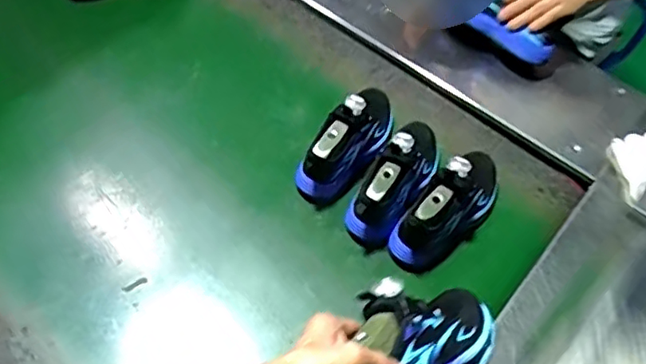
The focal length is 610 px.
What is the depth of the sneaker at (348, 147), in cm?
93.6
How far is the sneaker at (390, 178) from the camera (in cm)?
90.7
